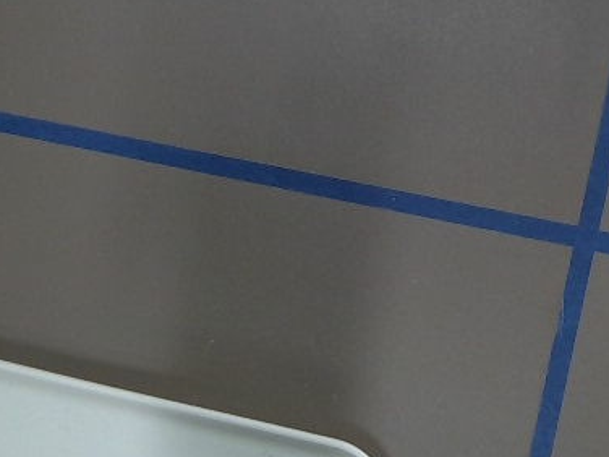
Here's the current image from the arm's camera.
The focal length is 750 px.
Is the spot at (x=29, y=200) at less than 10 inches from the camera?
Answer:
No
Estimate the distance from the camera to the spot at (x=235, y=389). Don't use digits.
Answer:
Fourteen inches
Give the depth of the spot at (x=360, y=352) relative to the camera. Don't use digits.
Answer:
Fourteen inches
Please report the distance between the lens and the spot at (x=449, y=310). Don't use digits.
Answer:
Fourteen inches
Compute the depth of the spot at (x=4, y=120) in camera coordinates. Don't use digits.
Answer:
Fifteen inches
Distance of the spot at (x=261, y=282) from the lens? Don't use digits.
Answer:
Fourteen inches
